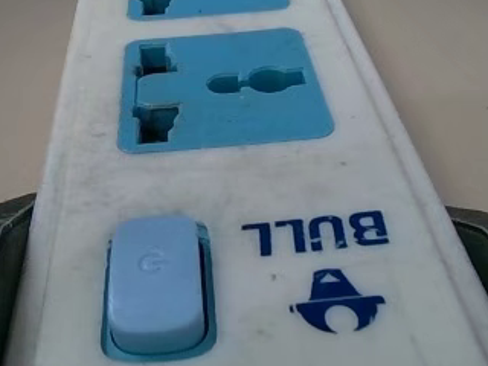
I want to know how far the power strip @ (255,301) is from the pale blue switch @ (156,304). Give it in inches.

0.5 in

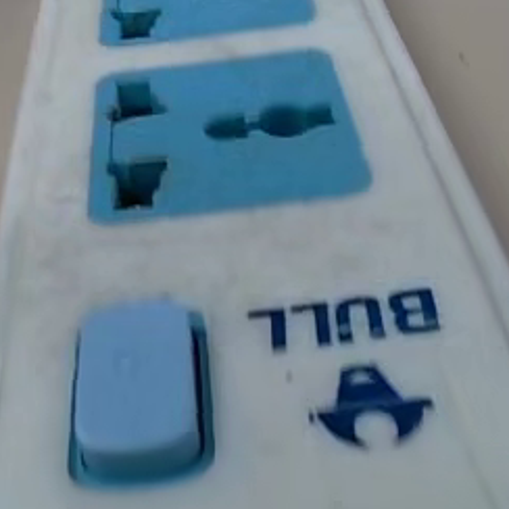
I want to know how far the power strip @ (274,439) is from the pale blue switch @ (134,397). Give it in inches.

0.5 in

